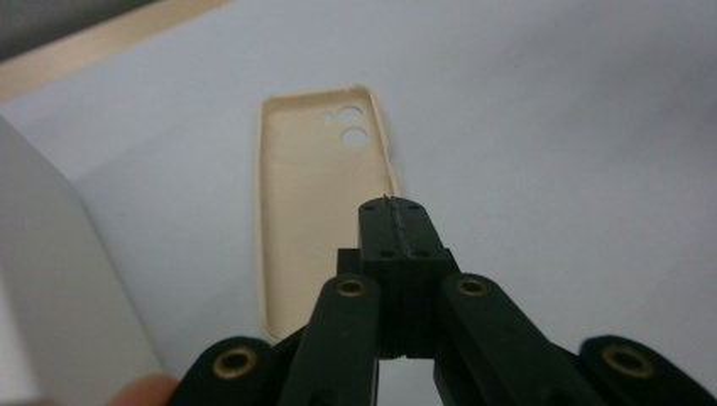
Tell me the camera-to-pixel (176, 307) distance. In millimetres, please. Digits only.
187
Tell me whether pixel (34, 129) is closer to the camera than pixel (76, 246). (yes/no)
no
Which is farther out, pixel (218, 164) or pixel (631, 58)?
pixel (631, 58)
